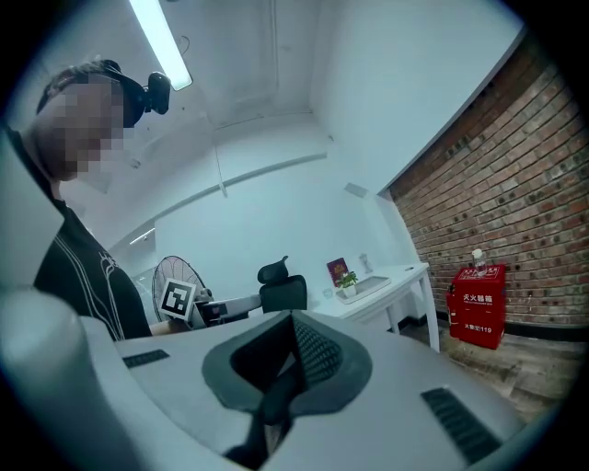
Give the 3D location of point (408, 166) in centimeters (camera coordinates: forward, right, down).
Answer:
(81.3, 84.5, -53.2)

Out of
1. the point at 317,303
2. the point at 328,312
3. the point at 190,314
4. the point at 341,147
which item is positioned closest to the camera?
the point at 190,314

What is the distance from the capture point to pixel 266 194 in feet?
4.361

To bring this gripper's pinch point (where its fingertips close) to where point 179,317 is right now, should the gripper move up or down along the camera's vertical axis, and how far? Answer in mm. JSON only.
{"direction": "down", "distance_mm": 81}

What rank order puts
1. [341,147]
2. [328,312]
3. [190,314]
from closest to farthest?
[190,314] → [328,312] → [341,147]

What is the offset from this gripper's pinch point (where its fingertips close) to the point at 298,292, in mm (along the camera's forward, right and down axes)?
(712, 26, 279)

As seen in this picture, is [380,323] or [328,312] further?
[380,323]

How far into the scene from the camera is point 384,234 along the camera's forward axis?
120.8 centimetres

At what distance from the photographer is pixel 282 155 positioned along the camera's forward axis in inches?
54.63

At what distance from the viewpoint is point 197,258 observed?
3.820ft

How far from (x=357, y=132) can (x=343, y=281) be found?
1.328 metres

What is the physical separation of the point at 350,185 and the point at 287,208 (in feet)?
2.178

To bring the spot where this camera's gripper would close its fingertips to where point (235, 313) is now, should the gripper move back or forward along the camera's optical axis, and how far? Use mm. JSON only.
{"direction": "forward", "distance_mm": 102}

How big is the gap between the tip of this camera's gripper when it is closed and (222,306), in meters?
0.164

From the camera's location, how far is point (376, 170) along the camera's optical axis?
108.2 centimetres

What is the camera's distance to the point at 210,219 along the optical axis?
4.105 ft

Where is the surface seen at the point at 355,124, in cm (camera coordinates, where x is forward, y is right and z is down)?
(104.0, 56.5, -106.4)

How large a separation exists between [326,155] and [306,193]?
578mm

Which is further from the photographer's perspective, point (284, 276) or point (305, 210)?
point (305, 210)

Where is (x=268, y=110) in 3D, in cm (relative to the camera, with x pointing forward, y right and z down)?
(151.8, -37.6, -175.5)

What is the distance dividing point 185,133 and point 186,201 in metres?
1.152

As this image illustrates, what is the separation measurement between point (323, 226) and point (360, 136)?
93.3 cm

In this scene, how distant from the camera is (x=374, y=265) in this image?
47.85 inches

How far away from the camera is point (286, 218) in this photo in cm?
128.2

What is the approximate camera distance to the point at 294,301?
2.698 feet

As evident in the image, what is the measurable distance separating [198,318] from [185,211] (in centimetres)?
153.9

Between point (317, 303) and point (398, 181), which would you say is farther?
point (398, 181)
